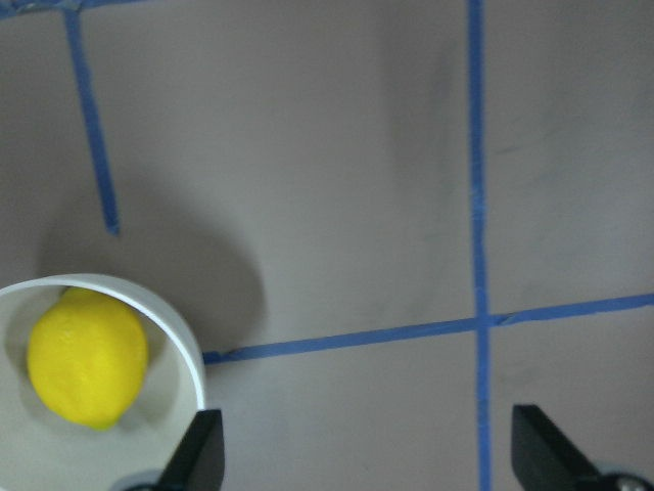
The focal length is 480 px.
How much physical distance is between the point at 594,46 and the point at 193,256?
294 mm

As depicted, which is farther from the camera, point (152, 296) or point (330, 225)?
point (330, 225)

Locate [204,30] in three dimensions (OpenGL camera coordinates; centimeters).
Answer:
(-7.6, 13.1, -28.9)

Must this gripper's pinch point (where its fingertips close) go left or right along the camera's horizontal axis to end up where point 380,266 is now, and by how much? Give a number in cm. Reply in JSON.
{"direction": "right", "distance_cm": 2.4}

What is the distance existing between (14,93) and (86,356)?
0.169 meters

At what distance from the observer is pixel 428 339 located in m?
0.346

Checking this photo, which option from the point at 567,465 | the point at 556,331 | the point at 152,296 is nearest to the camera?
the point at 567,465

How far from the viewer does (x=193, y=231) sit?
1.048 feet

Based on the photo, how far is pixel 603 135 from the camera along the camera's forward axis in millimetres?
314

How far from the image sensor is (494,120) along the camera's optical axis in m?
0.309

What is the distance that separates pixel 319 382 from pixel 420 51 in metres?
0.237

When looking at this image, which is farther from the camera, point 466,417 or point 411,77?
point 466,417

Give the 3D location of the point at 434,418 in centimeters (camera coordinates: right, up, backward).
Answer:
(8.0, -13.2, -36.2)

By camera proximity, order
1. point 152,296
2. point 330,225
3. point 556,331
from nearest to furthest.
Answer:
point 152,296, point 330,225, point 556,331

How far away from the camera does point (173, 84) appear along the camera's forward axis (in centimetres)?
29.6

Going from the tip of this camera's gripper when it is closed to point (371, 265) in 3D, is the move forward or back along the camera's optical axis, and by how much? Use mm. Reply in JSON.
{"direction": "forward", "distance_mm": 170}

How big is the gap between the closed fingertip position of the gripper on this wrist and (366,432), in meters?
0.220

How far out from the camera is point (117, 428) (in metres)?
0.348

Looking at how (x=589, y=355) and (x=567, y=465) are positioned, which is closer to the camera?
(x=567, y=465)

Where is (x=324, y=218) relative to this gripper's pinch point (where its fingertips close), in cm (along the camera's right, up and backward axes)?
(-1.5, 7.6, -16.1)

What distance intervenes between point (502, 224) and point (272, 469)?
0.251 metres

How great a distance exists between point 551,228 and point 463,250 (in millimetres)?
62

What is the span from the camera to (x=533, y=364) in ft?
1.163

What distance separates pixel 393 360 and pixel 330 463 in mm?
99

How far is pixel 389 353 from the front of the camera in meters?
0.347

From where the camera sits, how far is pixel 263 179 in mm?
313

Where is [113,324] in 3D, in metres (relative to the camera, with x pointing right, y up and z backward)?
(-0.130, -0.048, -0.287)
